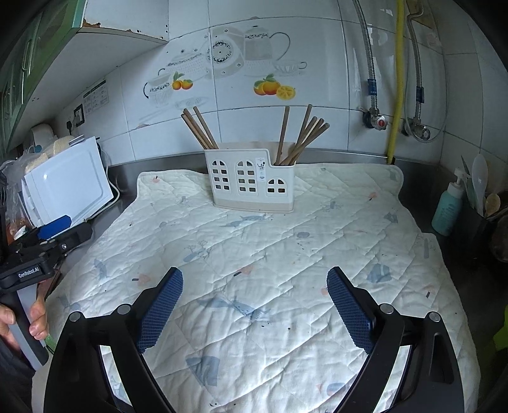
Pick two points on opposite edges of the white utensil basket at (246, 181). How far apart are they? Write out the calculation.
True span ≈ 15.6 cm
Opposite edges: (249, 142), (249, 210)
Span in the image = 210 - 142 = 68 px
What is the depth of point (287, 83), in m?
0.377
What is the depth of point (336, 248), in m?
0.312
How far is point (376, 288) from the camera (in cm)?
22.8
